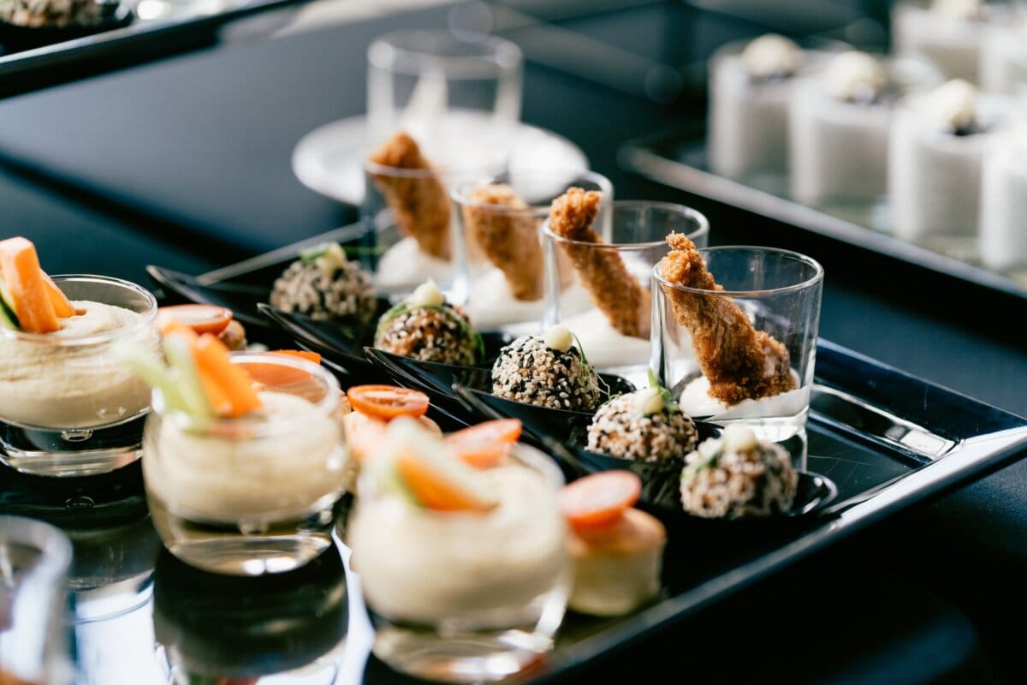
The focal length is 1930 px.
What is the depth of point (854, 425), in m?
0.671
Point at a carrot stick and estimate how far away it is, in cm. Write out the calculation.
Location: (435, 487)
Edges: (395, 462), (486, 510)
Apparent size = √((486 − 395)² + (510 − 462)²) = 103 px
Real size ≈ 2.7 cm
Depth = focal length × real size ÷ apparent size = 1930 × 2.7 ÷ 103 = 50.6 cm
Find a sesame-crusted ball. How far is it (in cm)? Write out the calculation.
Location: (738, 478)
Edges: (681, 480), (797, 474)
Apparent size = √((797 − 681)² + (480 − 474)²) = 116 px
Real size ≈ 3.5 cm
Depth = focal length × real size ÷ apparent size = 1930 × 3.5 ÷ 116 = 58.2 cm
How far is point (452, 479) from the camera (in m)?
0.514
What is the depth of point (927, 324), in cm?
80.6
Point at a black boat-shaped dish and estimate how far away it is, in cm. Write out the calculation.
Location: (651, 474)
Edges: (457, 395), (815, 515)
Apparent size = √((815 − 457)² + (515 − 395)²) = 378 px
Real size ≈ 11.8 cm
Depth = focal length × real size ÷ apparent size = 1930 × 11.8 ÷ 378 = 60.2 cm
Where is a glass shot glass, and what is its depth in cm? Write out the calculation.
Location: (743, 341)
Edges: (726, 247), (796, 467)
Apparent size = √((796 − 726)² + (467 − 247)²) = 231 px
Real size ≈ 7.7 cm
Depth = focal length × real size ÷ apparent size = 1930 × 7.7 ÷ 231 = 64.3 cm
